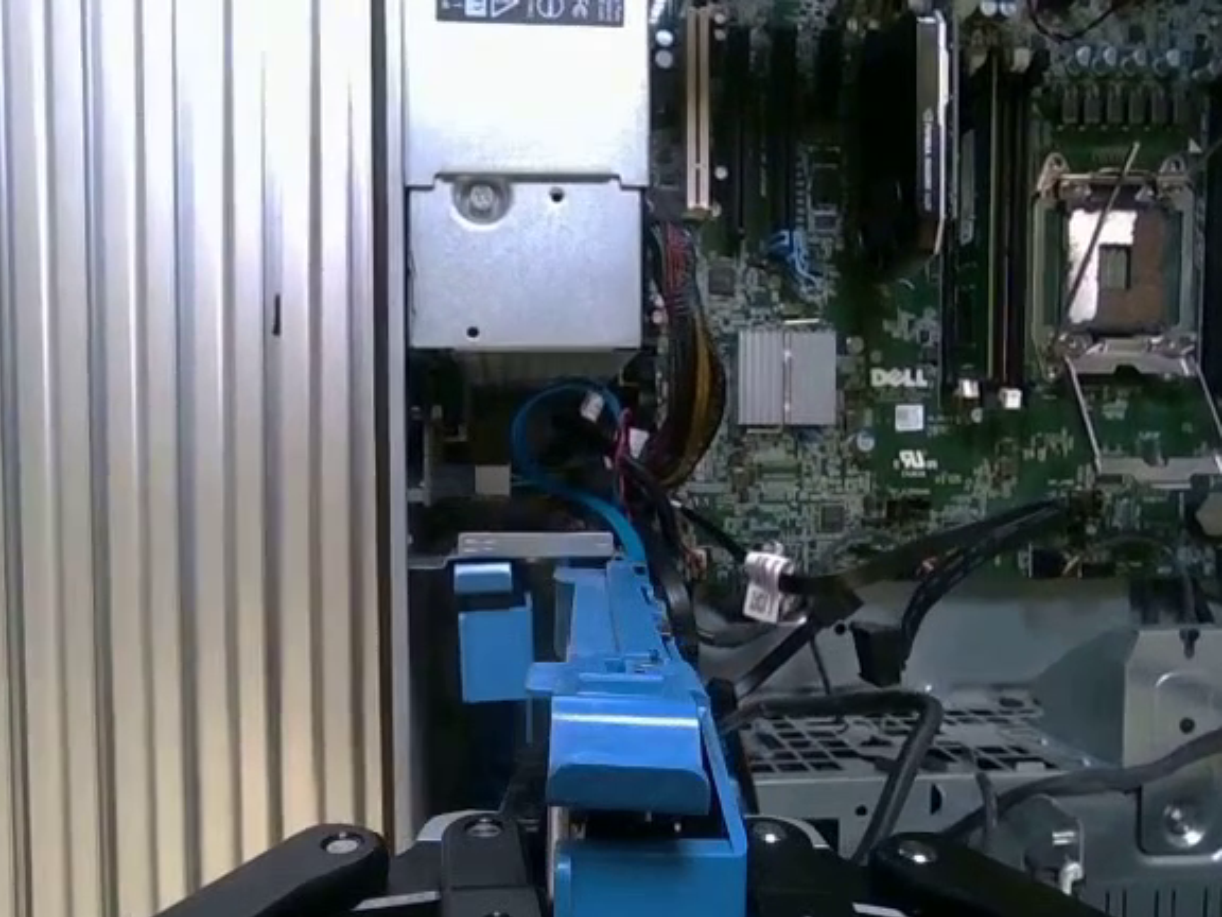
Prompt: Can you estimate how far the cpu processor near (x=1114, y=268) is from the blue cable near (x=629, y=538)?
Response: The blue cable near (x=629, y=538) and the cpu processor near (x=1114, y=268) sit about 27.8 centimeters from each other.

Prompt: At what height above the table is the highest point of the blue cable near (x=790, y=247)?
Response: Measured up from the table, the highest point of the blue cable near (x=790, y=247) is at 3.4 centimeters.

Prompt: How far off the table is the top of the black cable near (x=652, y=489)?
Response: Measured up from the table, the highest point of the black cable near (x=652, y=489) is at 9.9 centimeters.

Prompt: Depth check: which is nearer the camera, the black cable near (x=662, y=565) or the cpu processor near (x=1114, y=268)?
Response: Comparing the black cable near (x=662, y=565) and the cpu processor near (x=1114, y=268), the smaller distance from the camera belongs to the black cable.

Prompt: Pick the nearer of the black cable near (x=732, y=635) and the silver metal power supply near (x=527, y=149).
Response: Between the black cable near (x=732, y=635) and the silver metal power supply near (x=527, y=149), the lens is nearest to the silver metal power supply.

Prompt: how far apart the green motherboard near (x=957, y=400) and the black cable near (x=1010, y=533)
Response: The black cable near (x=1010, y=533) lies at a distance from the green motherboard near (x=957, y=400) of about 15.7 centimeters.

